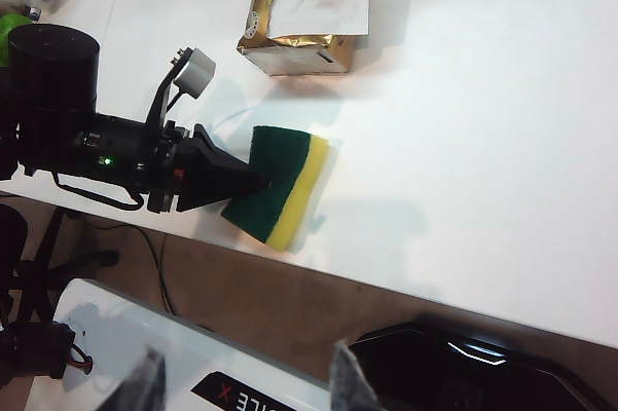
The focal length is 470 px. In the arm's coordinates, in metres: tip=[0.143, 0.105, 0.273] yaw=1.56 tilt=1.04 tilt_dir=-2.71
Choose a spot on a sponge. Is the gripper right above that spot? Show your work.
Sponge: at (281, 187)
Going straight down, the gripper lands at: (525, 349)
Error right in the picture ≈ -0.171 m
Error up in the picture ≈ 0.124 m
Picture right, in the arm's axes = (cos(yaw), sin(yaw)) = (cos(1.56), sin(1.56)) = (0.011, 1.000)
Picture up, in the arm's axes = (-sin(yaw), cos(yaw)) = (-1.000, 0.011)
Move = error right × picture right + error up × picture up = -0.171 × (0.011, 1.000) + 0.124 × (-1.000, 0.011) = (-0.126, -0.170) m
Goal = tip + move = (0.143, 0.105) + (-0.126, -0.170) = (0.017, -0.065) m
Distance to move = √((-0.126)² + (-0.170)²) = 0.212 m
Lined up (within 0.02 m)? 0.212 ≥ 0.02, so no
